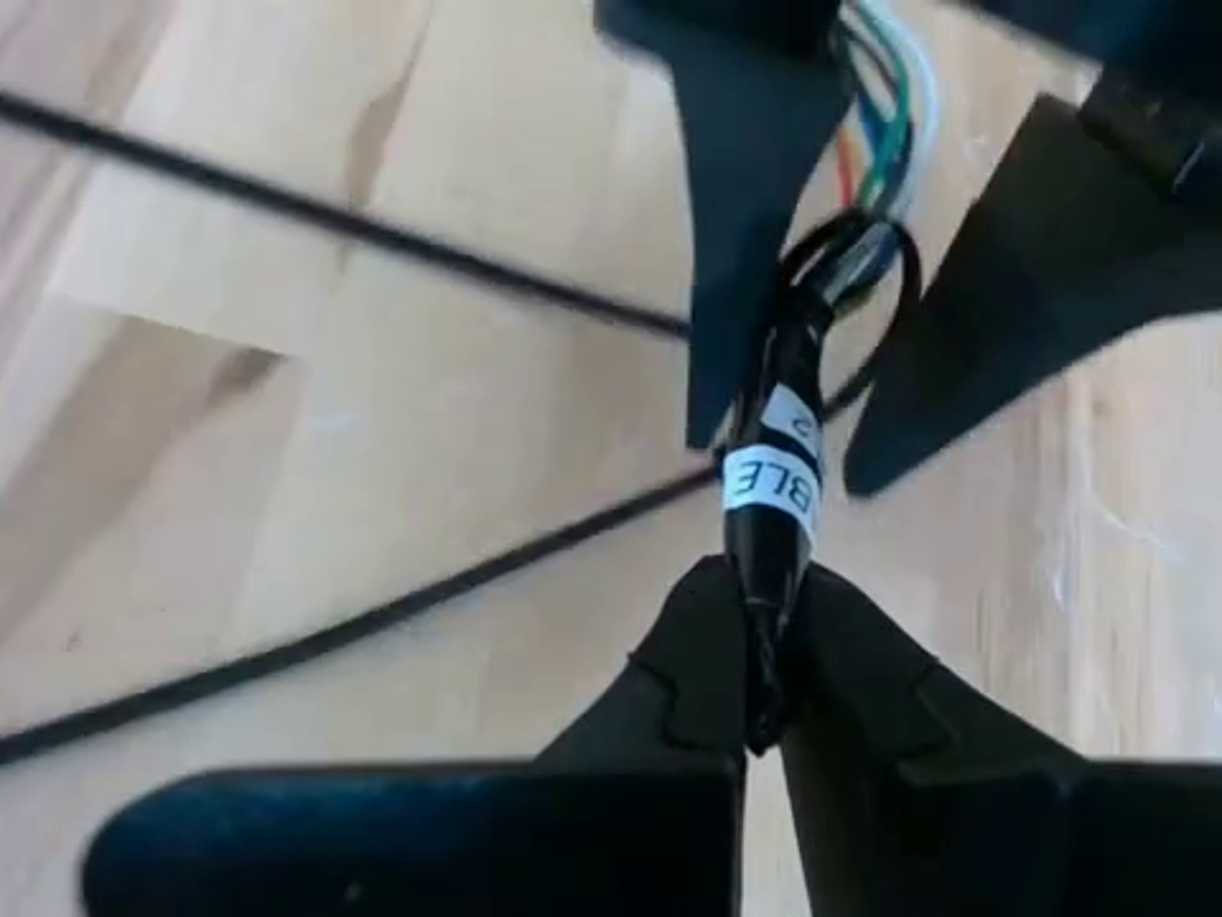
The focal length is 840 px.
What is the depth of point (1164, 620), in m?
0.197
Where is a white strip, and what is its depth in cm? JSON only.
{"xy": [772, 480], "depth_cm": 10.0}
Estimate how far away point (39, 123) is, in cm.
14.6
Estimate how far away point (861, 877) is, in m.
0.069
